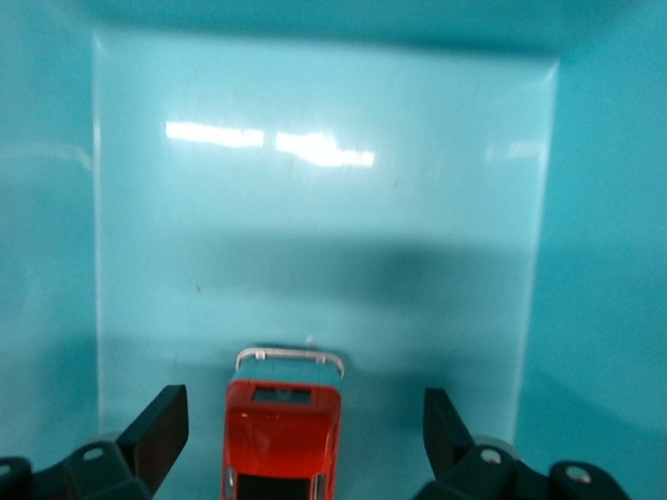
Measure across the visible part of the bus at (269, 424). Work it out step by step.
Real size ≈ 4.4 cm
Edge pixels: (224, 422), (338, 429)
Apparent size = √((338 - 224)² + (429 - 422)²) = 114 px
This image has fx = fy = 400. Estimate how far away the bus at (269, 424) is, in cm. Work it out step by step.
Distance from the camera = focal length × real size / apparent size = 400 × 4.4 / 114 = 15.4 cm
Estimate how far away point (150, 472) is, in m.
0.120
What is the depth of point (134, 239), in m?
0.192
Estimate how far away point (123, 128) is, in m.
0.186
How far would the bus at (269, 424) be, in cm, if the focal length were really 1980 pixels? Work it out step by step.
Distance from the camera = focal length × real size / apparent size = 1980 × 4.4 / 114 = 76.4 cm
